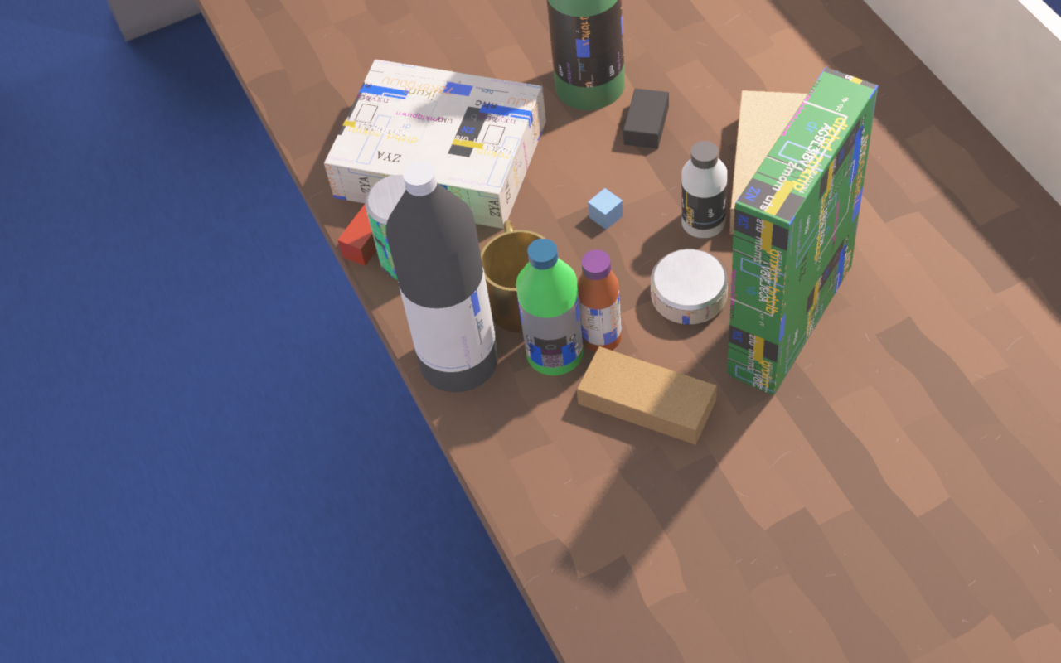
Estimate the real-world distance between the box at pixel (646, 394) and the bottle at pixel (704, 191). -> about 0.25 m
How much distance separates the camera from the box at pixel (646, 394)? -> about 1.59 m
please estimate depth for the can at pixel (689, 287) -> about 1.66 m
